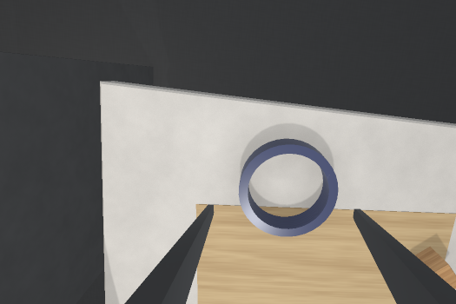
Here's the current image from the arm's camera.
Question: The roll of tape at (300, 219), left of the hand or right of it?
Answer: right

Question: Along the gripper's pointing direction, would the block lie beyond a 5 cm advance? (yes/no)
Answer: yes

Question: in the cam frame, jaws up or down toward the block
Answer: down

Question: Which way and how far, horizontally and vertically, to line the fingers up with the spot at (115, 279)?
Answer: 17.6 cm to the left, 16.0 cm down

